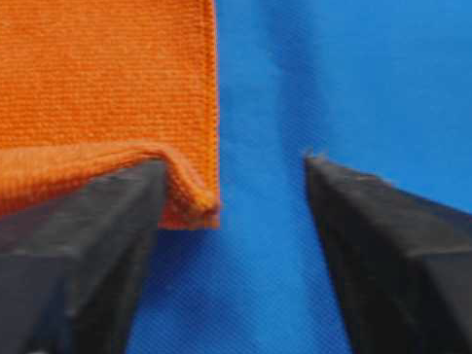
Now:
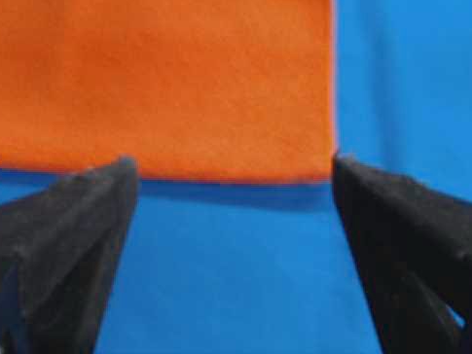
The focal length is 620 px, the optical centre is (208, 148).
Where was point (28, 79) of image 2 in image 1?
out of view
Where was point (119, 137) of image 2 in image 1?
out of view
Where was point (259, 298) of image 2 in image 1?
out of view
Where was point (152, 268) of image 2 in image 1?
out of view
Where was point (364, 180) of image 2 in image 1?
on the gripper
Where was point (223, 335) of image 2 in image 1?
out of view
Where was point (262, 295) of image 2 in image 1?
out of view
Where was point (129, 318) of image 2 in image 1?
out of view
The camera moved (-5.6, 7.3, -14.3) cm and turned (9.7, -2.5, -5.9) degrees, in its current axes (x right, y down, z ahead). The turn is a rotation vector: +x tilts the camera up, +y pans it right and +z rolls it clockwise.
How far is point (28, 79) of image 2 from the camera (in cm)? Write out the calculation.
Match in image 1: out of view, so can't triangulate
Depth ≈ 33.6 cm
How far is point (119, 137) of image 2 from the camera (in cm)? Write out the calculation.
Match in image 1: out of view, so can't triangulate
Depth ≈ 32.2 cm
